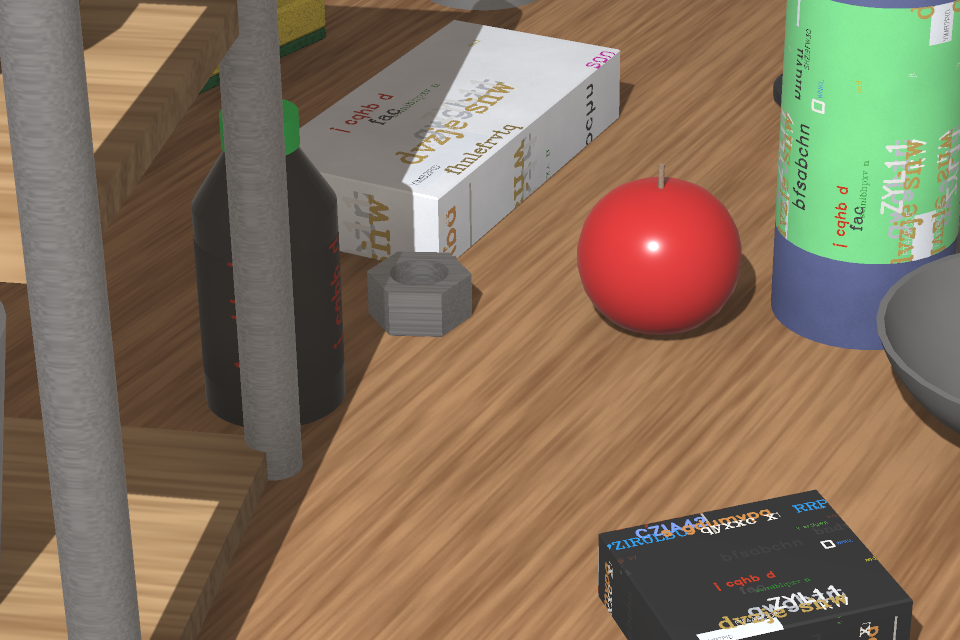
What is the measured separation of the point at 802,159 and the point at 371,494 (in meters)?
0.23

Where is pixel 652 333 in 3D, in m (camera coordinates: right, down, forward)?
(0.071, 0.006, 0.973)

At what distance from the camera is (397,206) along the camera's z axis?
103.1 centimetres

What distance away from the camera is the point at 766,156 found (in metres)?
1.14

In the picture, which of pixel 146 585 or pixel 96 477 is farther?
pixel 146 585

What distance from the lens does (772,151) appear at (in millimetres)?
1148

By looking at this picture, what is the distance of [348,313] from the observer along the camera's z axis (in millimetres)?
1007

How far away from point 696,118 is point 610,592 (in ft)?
1.41

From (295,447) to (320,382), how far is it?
42 millimetres

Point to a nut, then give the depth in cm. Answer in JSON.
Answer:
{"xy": [419, 293], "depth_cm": 97.8}

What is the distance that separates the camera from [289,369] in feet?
2.86

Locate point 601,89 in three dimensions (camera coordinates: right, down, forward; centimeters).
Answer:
(6.0, -11.3, 115.7)

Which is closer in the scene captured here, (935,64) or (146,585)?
(146,585)

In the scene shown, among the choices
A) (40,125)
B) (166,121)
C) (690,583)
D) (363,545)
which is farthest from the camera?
(363,545)

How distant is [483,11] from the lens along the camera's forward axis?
1.32 metres

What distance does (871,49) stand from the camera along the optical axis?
91.1 cm

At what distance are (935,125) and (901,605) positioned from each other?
0.24 metres

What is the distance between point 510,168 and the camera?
42.52 inches
